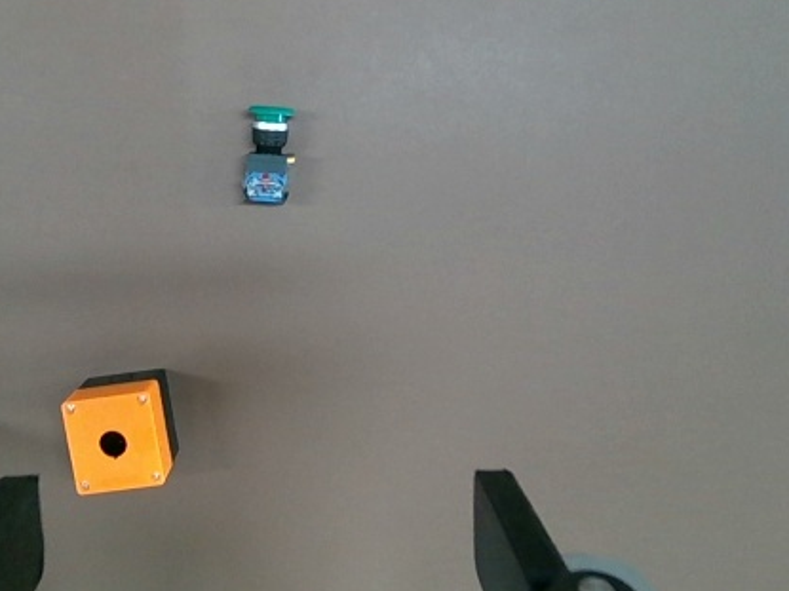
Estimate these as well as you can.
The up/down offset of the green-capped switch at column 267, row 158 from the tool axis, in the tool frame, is 5.7 cm up.
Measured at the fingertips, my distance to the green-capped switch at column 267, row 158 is 44.3 cm.
